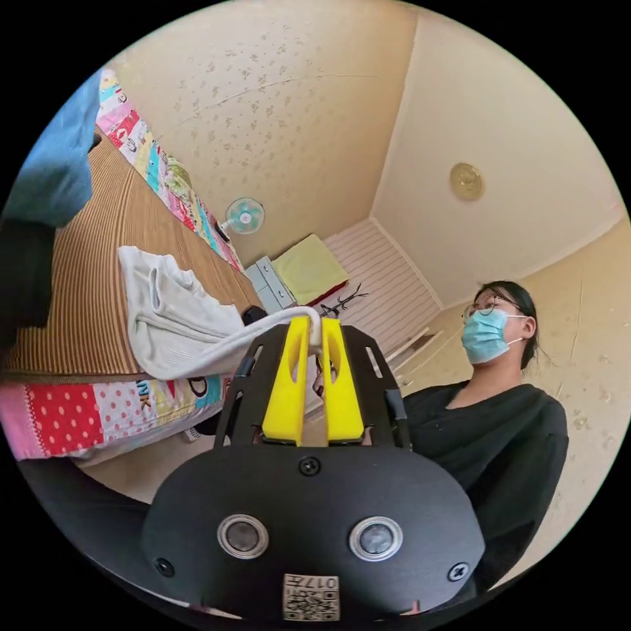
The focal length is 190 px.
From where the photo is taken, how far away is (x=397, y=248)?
3407mm

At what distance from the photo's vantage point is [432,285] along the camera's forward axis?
125.61 inches

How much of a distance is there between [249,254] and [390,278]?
251.1 cm

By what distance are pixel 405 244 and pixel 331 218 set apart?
4.948 feet

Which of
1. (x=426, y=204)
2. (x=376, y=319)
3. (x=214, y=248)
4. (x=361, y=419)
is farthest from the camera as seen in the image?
(x=376, y=319)

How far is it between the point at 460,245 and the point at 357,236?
198.1cm

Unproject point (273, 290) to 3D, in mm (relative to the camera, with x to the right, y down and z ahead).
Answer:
(-673, -441, 2694)

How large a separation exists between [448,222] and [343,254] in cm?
194.1

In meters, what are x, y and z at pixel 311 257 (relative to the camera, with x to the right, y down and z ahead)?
(-0.128, -1.040, 2.957)

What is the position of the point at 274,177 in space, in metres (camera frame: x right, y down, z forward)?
(-0.485, -1.553, 1.638)

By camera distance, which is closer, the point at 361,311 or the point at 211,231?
the point at 211,231

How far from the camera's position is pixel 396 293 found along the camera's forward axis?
3.267 metres

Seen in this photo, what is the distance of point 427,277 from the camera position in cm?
319.8

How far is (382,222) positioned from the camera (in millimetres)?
3360

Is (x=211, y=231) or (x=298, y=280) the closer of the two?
(x=211, y=231)

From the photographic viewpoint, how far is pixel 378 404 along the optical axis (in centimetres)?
7.1

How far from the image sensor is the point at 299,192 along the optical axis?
204.0cm

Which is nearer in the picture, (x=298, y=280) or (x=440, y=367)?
(x=440, y=367)

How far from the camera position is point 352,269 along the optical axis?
131.32 inches

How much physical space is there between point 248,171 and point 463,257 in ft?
9.595

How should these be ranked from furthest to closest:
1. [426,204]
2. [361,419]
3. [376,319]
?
1. [376,319]
2. [426,204]
3. [361,419]

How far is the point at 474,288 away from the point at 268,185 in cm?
313.0

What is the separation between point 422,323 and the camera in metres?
3.178
